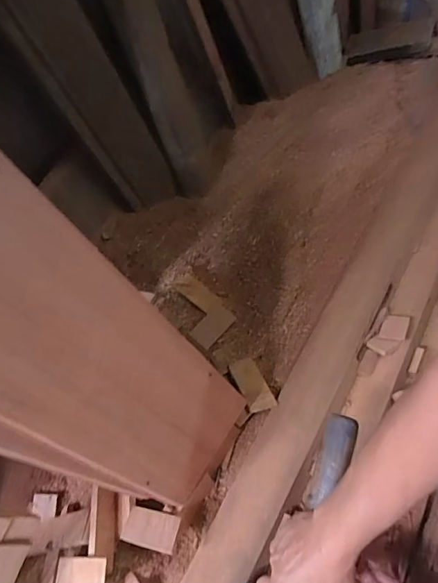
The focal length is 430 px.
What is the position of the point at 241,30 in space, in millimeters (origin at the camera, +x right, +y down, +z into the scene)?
(57, -699, 1222)

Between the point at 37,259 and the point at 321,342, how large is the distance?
53.8 centimetres

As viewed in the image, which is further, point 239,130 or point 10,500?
point 239,130

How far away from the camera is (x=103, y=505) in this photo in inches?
25.01

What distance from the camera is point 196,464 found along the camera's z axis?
651 millimetres

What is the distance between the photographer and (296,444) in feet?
2.190

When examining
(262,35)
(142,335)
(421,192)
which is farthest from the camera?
(262,35)

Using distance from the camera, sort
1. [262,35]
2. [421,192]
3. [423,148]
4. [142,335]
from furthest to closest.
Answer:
1. [262,35]
2. [423,148]
3. [421,192]
4. [142,335]

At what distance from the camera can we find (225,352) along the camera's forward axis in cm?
80.5

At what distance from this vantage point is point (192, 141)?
3.561 ft

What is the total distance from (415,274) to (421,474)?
55.7 centimetres

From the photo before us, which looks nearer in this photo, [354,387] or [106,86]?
[354,387]

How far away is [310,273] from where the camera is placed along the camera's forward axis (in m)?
0.889

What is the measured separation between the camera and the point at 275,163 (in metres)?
1.078

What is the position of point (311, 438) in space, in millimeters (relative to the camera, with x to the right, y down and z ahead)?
(141, 229, 667)

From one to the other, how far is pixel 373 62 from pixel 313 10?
0.947ft

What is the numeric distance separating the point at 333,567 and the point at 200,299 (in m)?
0.530

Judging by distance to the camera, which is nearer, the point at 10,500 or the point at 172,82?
the point at 10,500

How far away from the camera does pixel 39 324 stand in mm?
419

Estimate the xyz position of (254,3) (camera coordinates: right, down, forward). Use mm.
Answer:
(87, -729, 1156)

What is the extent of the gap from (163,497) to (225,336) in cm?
31.5

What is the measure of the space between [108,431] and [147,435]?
6.8cm

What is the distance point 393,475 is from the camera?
391 millimetres
